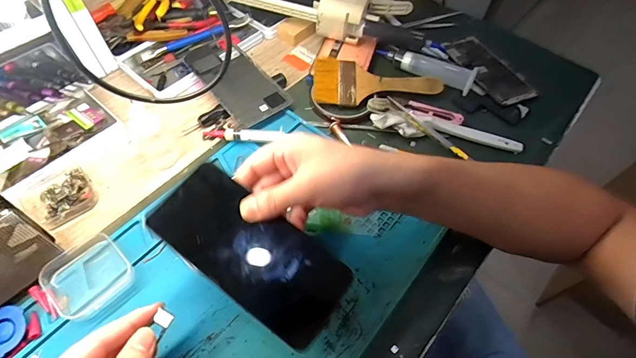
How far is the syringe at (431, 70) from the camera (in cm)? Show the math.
Edge pixels: (376, 51), (477, 74)
Physical size across the view ≈ 13.6 cm
Size in the image = √((477 - 376)² + (74 - 51)²) = 104 px
Focal length ≈ 360 px
Depth = focal length × physical size / size in the image = 360 × 13.6 / 104 = 47.1 cm
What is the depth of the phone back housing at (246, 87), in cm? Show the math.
Edge pixels: (234, 47), (291, 104)
Physical size across the view ≈ 10.4 cm
Size in the image = √((291 - 234)² + (104 - 47)²) = 81 px
Depth = focal length × physical size / size in the image = 360 × 10.4 / 81 = 46.2 cm
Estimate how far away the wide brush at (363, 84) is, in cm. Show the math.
Edge pixels: (313, 76), (442, 90)
Physical size across the view ≈ 16.5 cm
Size in the image = √((442 - 313)² + (90 - 76)²) = 130 px
Depth = focal length × physical size / size in the image = 360 × 16.5 / 130 = 45.7 cm
